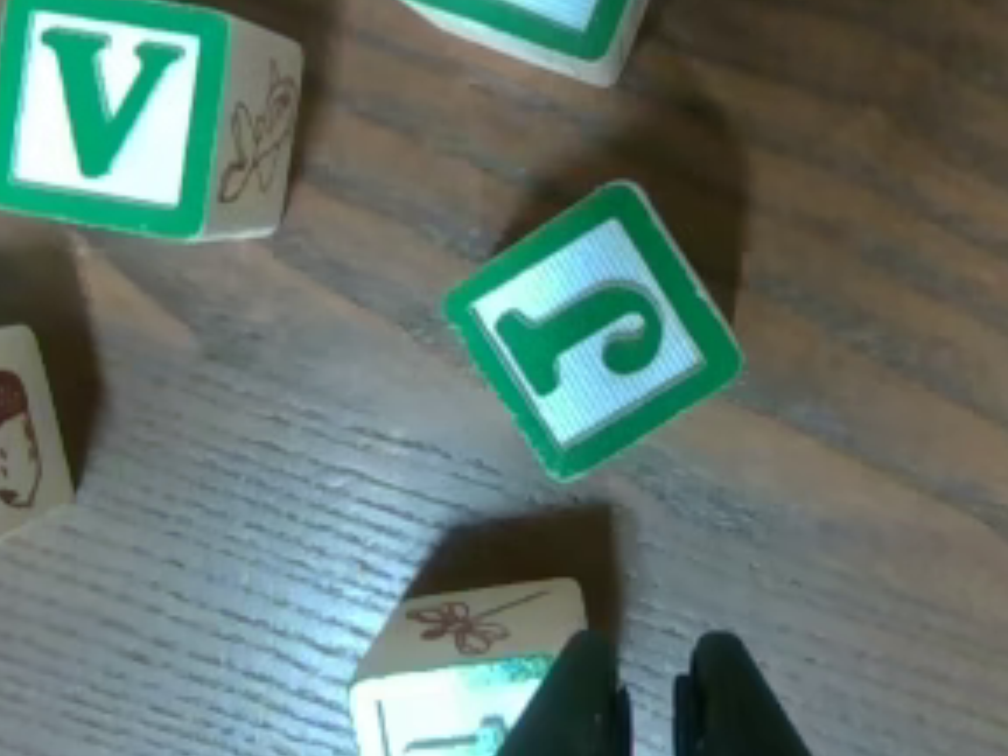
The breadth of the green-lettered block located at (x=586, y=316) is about 2.9 cm.
